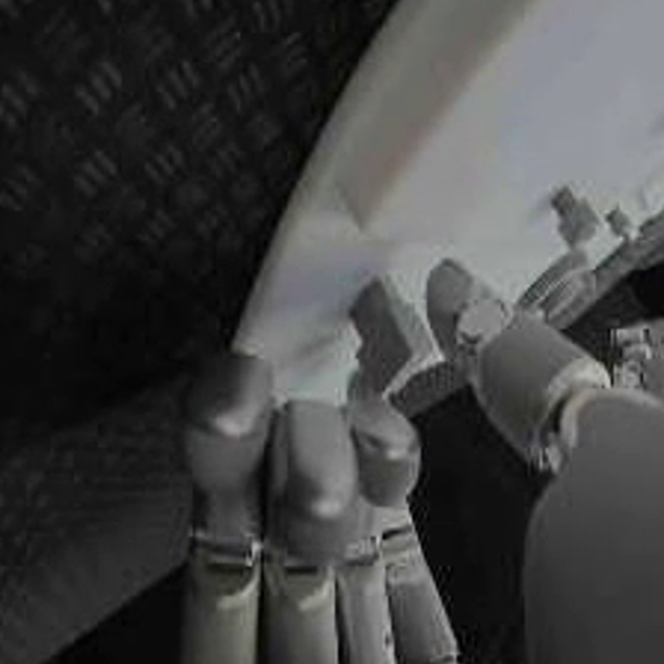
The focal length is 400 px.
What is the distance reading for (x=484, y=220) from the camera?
4.19 inches

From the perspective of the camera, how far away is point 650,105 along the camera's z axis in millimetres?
91

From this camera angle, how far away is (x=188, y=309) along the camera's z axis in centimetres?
10.0

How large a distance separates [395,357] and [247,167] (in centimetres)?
5.9

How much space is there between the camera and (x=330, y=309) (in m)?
0.126

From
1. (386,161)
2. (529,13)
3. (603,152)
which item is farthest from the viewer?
(603,152)

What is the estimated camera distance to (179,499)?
0.584ft

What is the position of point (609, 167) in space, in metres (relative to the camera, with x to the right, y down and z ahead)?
(0.097, -0.055, 0.122)

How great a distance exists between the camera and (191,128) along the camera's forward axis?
6.8cm

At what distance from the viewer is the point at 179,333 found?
10.4 centimetres

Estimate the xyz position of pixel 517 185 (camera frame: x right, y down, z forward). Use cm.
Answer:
(4.8, -3.4, 10.0)

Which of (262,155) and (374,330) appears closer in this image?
(262,155)

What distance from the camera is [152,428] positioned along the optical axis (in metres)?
0.125

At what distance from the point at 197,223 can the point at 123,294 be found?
0.019 m

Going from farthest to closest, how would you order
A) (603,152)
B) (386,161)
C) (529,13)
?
(603,152)
(386,161)
(529,13)

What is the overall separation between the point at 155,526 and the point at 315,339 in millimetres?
116

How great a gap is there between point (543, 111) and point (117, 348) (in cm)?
10.5

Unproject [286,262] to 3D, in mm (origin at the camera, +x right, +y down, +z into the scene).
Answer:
(-11, -13, 99)

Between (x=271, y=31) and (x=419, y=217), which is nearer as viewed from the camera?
(x=271, y=31)

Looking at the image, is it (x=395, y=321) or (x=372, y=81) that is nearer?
(x=372, y=81)

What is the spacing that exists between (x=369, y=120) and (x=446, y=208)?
2.7cm

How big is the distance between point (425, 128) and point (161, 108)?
0.044 metres

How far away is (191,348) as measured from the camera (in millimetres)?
111
